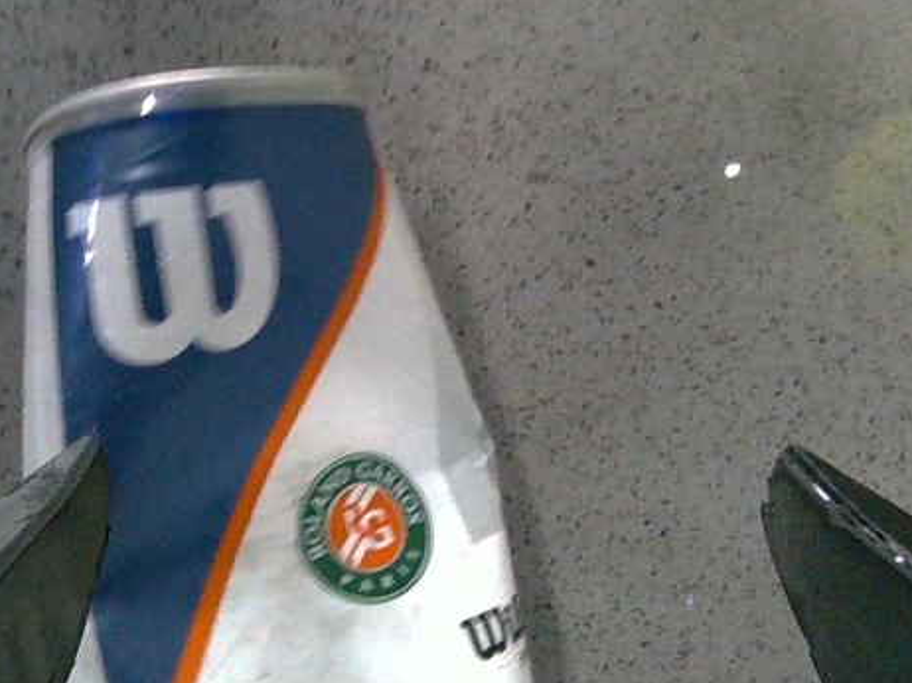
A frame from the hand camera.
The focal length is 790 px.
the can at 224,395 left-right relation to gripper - Left.
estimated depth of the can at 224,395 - 14 cm.
